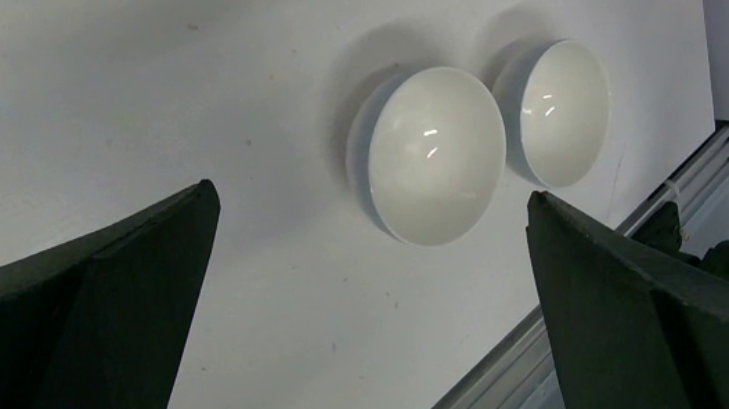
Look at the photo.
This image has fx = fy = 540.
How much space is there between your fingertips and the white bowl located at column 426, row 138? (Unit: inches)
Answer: About 9.9 inches.
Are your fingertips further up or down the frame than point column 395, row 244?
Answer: Up.
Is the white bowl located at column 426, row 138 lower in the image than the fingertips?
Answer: No.
